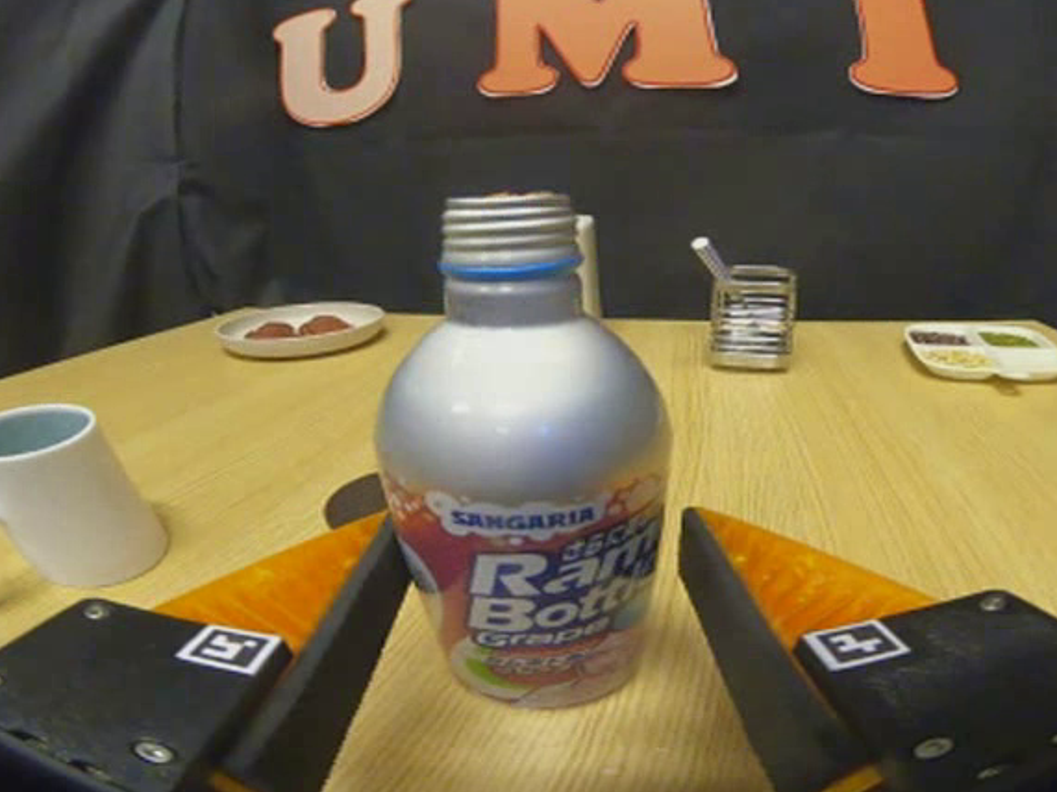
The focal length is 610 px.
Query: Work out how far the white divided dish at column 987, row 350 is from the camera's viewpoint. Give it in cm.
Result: around 49 centimeters
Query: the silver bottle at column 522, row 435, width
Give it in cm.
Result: around 7 centimeters
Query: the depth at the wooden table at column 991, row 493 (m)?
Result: around 0.26 meters
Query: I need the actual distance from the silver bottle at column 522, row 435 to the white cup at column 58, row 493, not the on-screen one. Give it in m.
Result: around 0.23 meters
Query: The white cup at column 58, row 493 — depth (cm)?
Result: around 20 centimeters
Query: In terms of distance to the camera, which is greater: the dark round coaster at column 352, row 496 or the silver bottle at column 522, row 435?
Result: the dark round coaster
